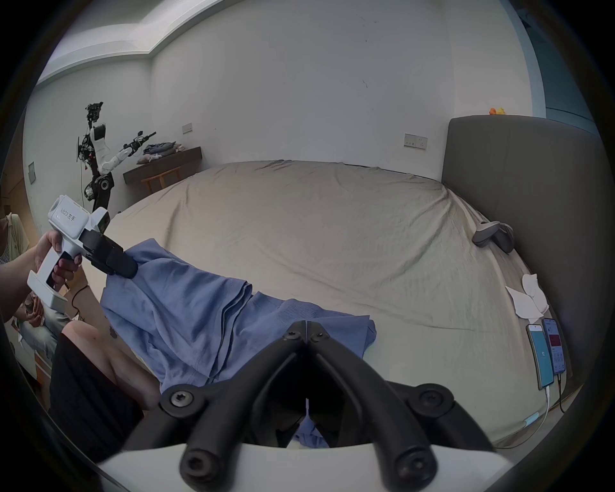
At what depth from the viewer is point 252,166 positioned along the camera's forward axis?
1.303 meters

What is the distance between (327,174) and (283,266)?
2.609 ft

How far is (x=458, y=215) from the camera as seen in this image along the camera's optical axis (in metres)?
0.576

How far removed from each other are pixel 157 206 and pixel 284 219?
76.2cm

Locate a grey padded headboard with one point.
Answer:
[519, 200]

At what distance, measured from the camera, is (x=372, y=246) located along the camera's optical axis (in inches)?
16.19

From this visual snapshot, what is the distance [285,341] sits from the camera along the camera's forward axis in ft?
0.255

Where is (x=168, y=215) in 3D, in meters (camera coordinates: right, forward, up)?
(-0.588, 0.613, 0.131)

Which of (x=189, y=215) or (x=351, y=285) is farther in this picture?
(x=189, y=215)

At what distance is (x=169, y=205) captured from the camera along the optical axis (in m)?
0.713

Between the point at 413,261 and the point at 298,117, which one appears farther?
the point at 298,117

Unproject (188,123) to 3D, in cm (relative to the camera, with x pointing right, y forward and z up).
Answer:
(-128.7, 138.4, 132.2)

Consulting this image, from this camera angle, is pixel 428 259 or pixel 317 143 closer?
pixel 428 259

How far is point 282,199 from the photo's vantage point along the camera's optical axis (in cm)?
66.9

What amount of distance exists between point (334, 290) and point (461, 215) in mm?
687

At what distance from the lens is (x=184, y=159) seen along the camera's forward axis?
1.405 m

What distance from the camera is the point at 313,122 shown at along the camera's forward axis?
1.179 metres

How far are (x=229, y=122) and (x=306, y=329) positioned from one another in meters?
1.843
